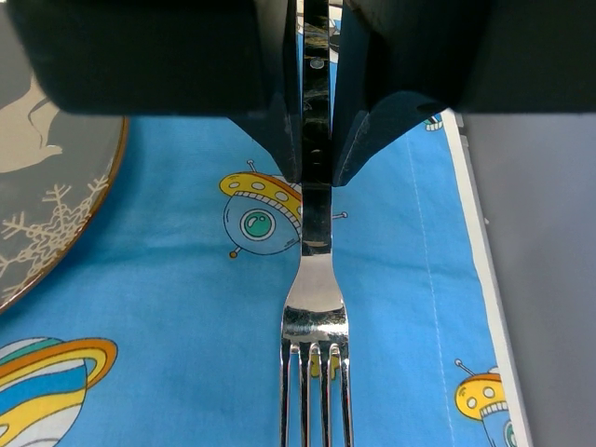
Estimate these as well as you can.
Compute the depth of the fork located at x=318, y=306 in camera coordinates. Approx. 4.9 inches
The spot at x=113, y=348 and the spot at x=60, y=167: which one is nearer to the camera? The spot at x=113, y=348
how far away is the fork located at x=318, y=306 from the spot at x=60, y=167 Approx. 4.7 inches
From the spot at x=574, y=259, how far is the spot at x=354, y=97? Approx. 6.8 inches
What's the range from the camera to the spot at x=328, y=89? Approx. 5.1 inches
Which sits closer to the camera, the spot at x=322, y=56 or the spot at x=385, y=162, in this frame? The spot at x=322, y=56
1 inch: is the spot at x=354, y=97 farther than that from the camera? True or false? True
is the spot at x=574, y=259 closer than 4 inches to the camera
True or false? False
